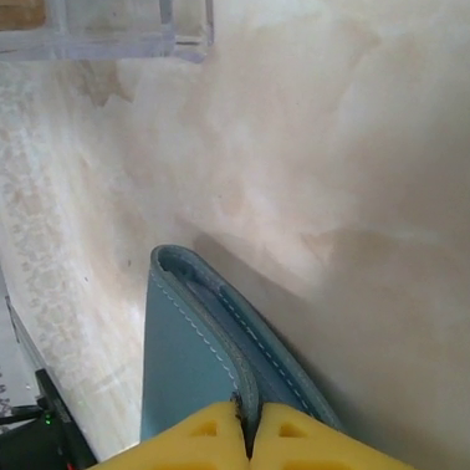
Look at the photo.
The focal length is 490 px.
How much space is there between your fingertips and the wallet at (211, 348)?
21 millimeters.
